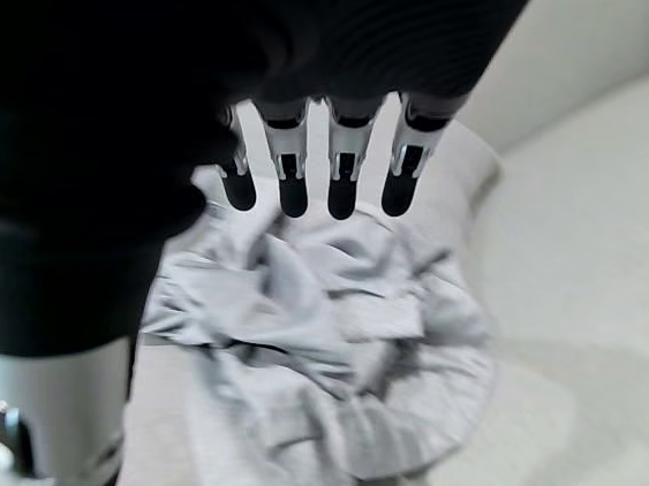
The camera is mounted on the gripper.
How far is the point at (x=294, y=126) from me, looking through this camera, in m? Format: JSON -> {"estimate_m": 0.139}
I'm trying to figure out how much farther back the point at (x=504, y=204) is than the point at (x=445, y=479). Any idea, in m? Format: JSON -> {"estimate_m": 0.269}
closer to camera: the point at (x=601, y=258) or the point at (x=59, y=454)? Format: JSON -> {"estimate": "point at (x=59, y=454)"}
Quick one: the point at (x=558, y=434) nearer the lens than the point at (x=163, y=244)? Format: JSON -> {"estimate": false}
